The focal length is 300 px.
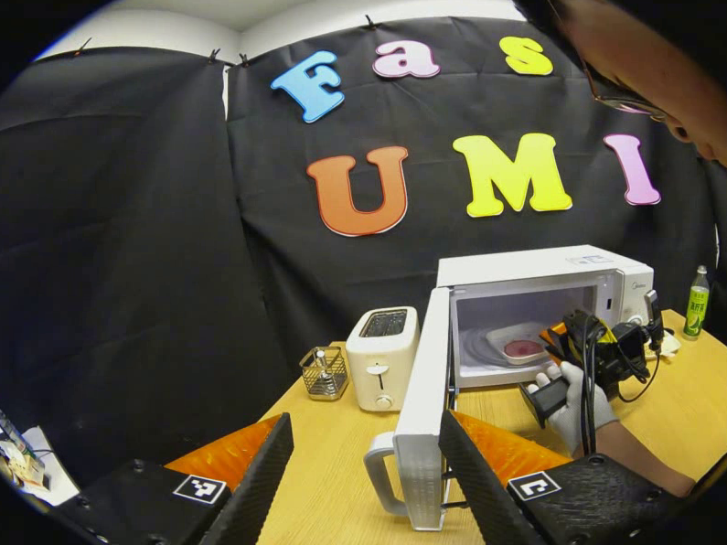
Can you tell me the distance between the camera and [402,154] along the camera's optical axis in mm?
763

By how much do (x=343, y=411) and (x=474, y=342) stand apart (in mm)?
309

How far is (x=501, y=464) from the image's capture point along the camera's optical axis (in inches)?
3.11

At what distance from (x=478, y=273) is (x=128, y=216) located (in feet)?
2.731

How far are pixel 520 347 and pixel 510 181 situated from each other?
523mm

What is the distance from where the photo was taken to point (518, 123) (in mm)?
677

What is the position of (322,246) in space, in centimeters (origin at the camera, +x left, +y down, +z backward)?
(11.7, -8.5, -82.1)

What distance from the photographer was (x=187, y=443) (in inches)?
24.32

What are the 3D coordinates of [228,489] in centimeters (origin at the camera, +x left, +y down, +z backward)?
(4.5, 7.8, -6.1)

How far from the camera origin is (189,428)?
2.085 ft

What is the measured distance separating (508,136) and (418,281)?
56.3 cm

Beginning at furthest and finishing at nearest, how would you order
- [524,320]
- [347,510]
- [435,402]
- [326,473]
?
[524,320]
[326,473]
[347,510]
[435,402]

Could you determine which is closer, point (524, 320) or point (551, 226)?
point (524, 320)

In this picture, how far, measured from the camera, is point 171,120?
24.42 inches

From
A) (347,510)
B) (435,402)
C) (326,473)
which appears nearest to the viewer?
(435,402)

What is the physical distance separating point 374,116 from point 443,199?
35.5cm

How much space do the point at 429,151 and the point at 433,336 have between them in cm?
67.9

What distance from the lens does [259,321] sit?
83.4cm

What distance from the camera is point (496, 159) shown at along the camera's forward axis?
71.7 centimetres

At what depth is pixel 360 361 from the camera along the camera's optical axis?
44.4 centimetres

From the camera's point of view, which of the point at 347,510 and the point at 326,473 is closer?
the point at 347,510

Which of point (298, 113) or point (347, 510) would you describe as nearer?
point (347, 510)

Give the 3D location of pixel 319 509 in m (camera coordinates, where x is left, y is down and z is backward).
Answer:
(0.061, 0.342, -0.253)
